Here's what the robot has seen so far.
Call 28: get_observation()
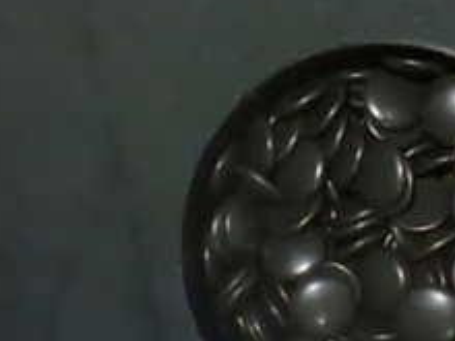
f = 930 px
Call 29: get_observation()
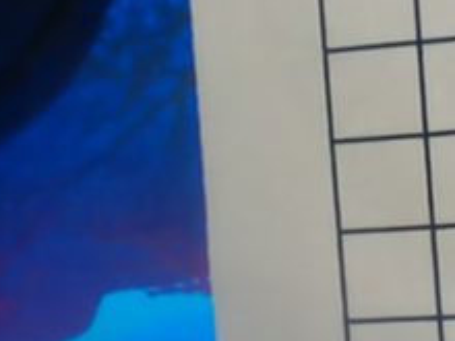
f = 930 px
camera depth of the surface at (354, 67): 0.23 metres
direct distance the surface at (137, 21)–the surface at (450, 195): 0.09 metres
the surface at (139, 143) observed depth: 0.25 metres
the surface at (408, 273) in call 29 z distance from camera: 0.23 metres
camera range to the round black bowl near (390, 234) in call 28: 0.29 metres
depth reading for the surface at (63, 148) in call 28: 0.37 metres
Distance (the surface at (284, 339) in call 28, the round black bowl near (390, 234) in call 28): 0.05 metres
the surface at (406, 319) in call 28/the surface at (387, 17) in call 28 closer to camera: The surface at (406, 319) in call 28
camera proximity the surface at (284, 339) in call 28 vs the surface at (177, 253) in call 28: The surface at (284, 339) in call 28
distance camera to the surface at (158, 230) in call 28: 0.36 metres
